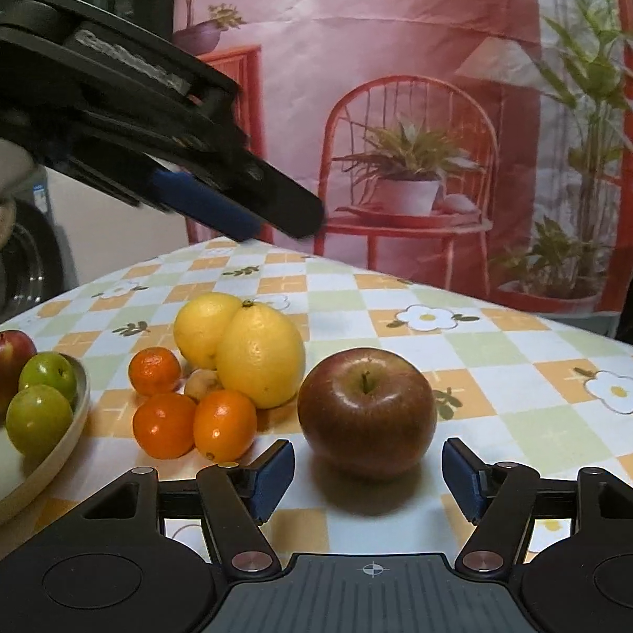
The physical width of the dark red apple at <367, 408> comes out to 6.3 cm.
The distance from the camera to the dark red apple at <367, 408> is 16.1 cm.
